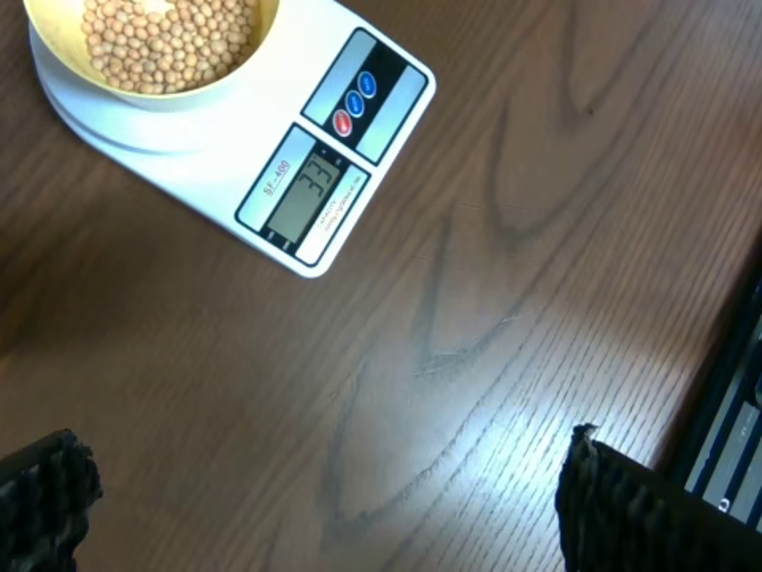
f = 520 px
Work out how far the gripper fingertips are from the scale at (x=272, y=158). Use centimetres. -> About 23.2 centimeters straight-line.
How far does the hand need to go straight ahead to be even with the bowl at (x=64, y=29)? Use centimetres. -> The bowl at (x=64, y=29) is 21.1 centimeters ahead.
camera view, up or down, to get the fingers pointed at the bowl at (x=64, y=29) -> Shift up.
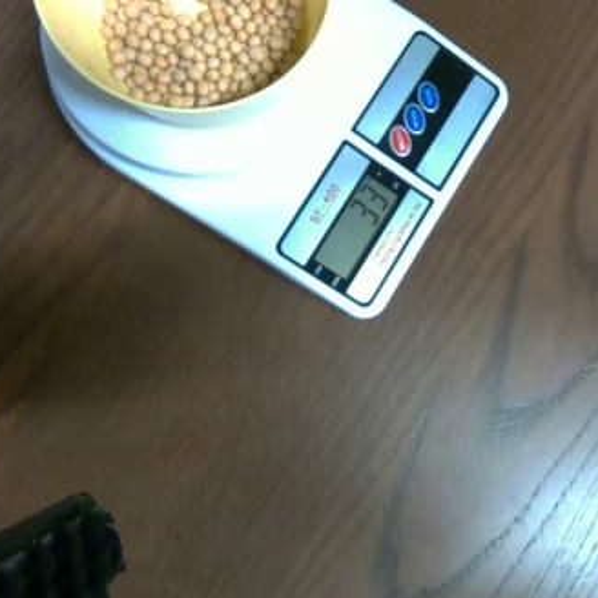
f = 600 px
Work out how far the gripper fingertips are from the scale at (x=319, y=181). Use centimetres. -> About 23.2 centimeters straight-line.
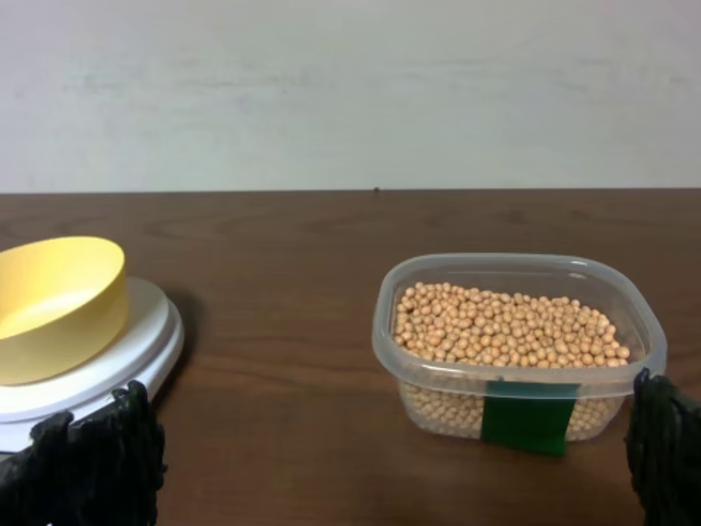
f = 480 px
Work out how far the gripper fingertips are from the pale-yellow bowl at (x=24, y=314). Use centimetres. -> About 35.7 centimeters straight-line.
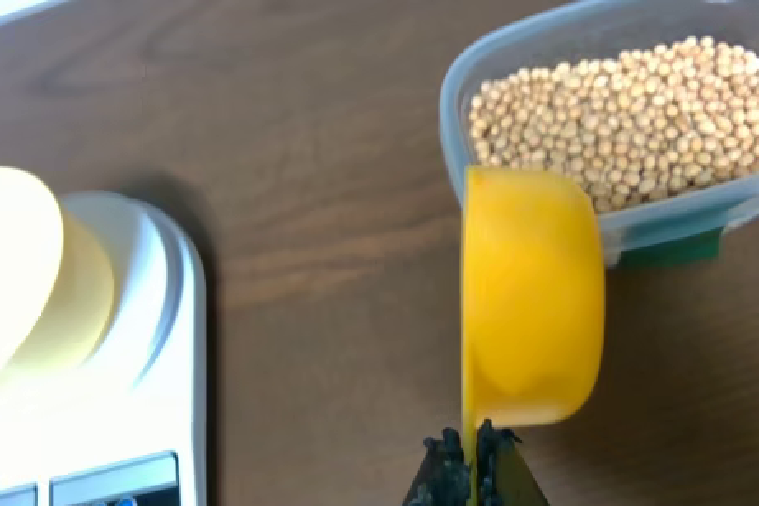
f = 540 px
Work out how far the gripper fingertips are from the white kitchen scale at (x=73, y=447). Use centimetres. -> About 25.1 centimeters straight-line.
